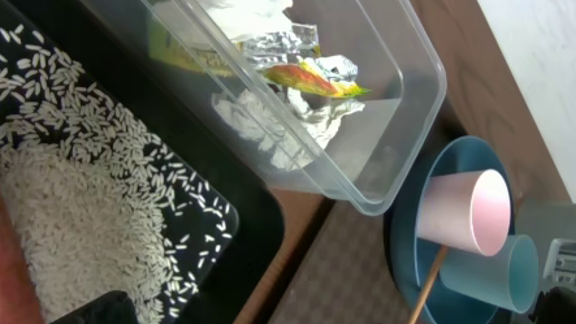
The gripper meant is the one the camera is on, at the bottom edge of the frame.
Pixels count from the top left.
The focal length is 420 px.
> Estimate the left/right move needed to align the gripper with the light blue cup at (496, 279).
Right: 15.4 cm.
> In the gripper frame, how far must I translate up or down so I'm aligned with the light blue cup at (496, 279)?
Down: 20.2 cm.
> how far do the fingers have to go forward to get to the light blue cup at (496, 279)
23.8 cm.
